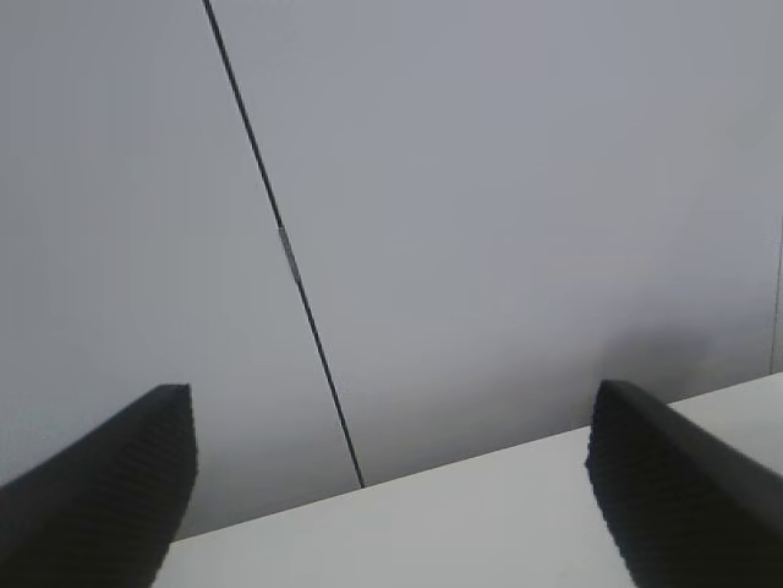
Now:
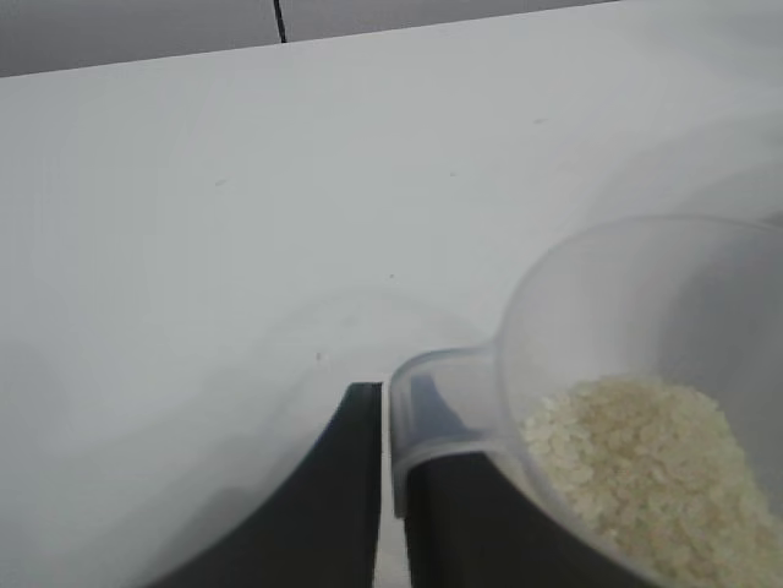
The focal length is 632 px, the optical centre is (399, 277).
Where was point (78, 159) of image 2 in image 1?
out of view
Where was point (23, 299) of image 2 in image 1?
out of view
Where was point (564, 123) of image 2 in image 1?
[587, 571]
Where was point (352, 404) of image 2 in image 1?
on the gripper
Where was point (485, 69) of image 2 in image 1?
[519, 511]
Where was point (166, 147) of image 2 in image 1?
out of view
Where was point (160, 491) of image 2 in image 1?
out of view
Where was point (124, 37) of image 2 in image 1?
[242, 485]
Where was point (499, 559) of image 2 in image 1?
on the gripper
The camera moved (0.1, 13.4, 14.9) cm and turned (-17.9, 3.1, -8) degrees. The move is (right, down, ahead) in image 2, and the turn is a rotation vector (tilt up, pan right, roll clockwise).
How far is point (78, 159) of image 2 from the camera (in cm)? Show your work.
In image 1: out of view, so can't triangulate
Depth ≈ 29.7 cm
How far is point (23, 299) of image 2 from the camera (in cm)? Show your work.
In image 1: out of view, so can't triangulate
Depth ≈ 23.9 cm
